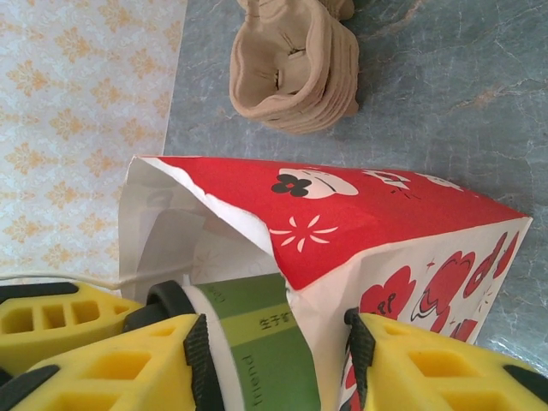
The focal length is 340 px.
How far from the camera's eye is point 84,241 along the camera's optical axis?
0.735 m

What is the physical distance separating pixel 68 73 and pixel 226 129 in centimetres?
32.4

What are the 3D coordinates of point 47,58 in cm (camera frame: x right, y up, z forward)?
(-39.5, 24.7, 56.9)

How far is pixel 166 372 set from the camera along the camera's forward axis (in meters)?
0.063

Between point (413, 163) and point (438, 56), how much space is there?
0.099 m

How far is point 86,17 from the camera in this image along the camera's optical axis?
58.4cm

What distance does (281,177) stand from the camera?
133 millimetres

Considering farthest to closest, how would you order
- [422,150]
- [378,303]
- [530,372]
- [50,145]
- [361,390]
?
[50,145] → [422,150] → [378,303] → [361,390] → [530,372]

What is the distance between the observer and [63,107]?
0.612 metres

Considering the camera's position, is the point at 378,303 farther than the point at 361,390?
Yes

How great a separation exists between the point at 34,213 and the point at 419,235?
74.6cm

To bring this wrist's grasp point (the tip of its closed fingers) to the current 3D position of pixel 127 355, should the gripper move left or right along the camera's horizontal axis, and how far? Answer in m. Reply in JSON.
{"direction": "left", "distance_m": 0.032}

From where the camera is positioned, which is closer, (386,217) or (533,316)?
(386,217)

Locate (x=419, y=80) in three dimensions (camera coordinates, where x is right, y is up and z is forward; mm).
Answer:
(135, 116, 315)

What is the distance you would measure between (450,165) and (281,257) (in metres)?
0.264

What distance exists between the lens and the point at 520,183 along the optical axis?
10.31 inches

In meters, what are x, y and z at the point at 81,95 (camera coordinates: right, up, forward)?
(-0.368, 0.202, 0.624)

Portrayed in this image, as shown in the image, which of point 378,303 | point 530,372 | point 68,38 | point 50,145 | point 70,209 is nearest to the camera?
point 530,372

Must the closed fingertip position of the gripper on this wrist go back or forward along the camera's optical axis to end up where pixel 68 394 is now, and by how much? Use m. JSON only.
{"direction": "back", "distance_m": 0.037}

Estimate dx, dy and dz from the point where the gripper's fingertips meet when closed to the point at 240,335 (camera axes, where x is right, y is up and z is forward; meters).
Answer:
(-0.014, -0.012, 0.026)

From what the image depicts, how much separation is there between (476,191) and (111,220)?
726mm

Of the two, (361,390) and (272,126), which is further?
(272,126)

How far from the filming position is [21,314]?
0.133 metres

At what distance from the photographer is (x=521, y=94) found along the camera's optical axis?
0.852ft

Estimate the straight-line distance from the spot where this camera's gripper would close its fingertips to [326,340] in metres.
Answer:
0.014

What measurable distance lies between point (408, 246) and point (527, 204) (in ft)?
0.708

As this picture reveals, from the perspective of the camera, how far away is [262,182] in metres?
0.125
